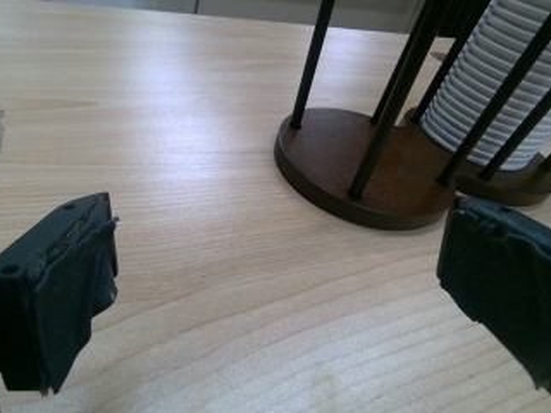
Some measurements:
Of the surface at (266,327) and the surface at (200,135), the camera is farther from the surface at (200,135).
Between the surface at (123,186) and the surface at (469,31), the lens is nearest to the surface at (123,186).
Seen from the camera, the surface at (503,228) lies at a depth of 3 inches.
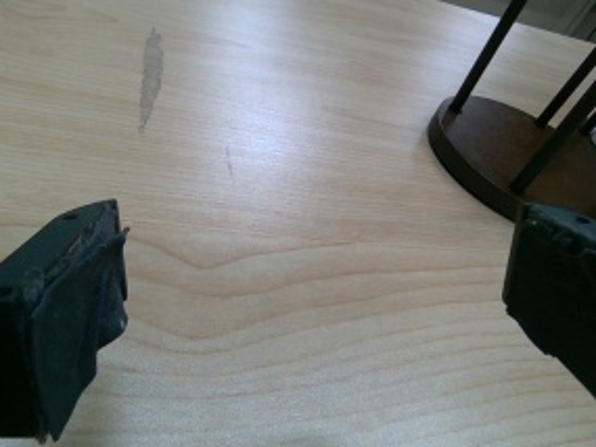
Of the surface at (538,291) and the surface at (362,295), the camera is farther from the surface at (362,295).
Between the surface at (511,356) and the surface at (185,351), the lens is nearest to the surface at (185,351).
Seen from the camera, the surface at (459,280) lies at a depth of 7 inches.
